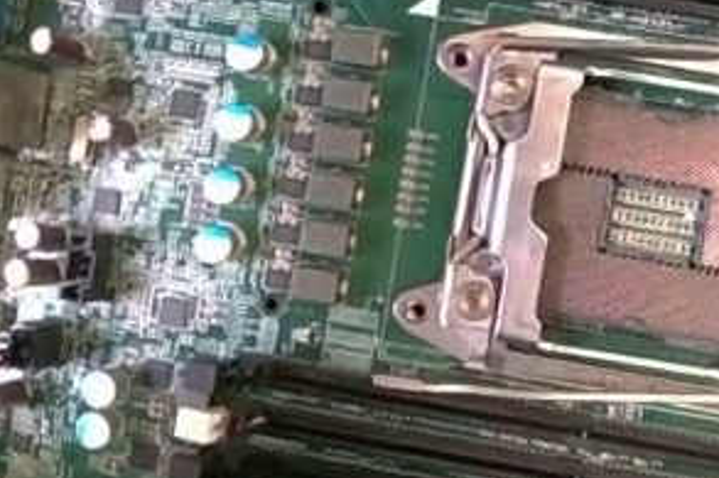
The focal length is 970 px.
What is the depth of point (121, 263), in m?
0.217
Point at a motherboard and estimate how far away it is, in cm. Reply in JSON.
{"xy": [442, 172], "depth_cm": 21.1}
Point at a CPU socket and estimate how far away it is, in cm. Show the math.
Location: (661, 202)
Opposite edges: (628, 398), (652, 44)
Apparent size = sqrt((652 - 628)**2 + (398 - 44)**2) = 355 px
Actual size ~ 7.6 cm
Depth = focal length * actual size / apparent size = 970 * 7.6 / 355 = 20.8 cm
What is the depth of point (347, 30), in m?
0.205
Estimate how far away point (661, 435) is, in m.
0.207
